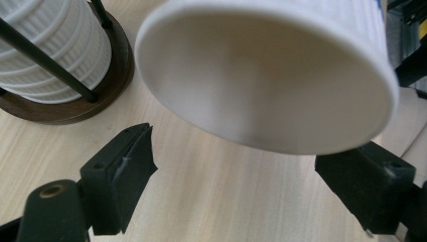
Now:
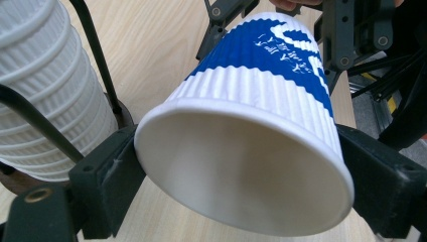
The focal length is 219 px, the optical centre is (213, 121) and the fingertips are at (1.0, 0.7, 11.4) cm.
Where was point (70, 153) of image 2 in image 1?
[70, 82]
